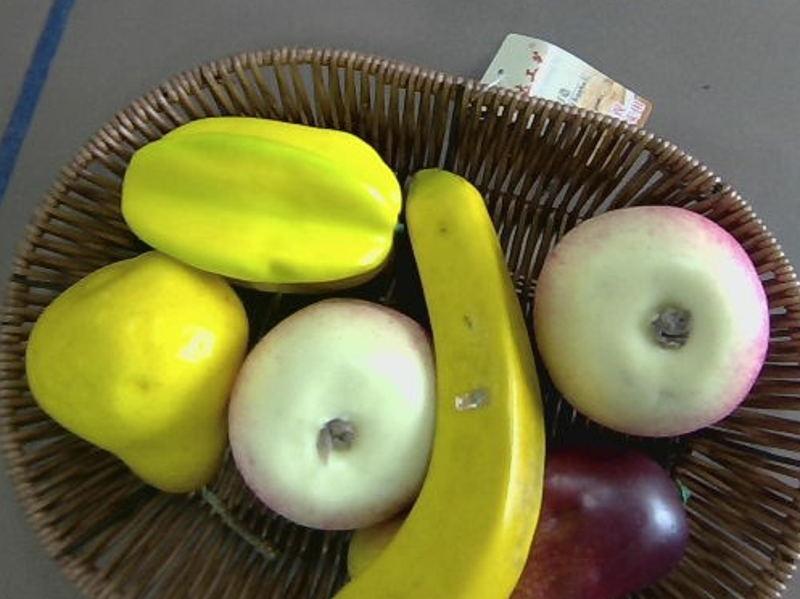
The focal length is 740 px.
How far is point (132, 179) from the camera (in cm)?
27.0
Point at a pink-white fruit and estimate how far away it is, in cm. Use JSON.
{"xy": [649, 305], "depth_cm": 23.9}
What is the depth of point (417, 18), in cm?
33.7
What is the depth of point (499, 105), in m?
0.288
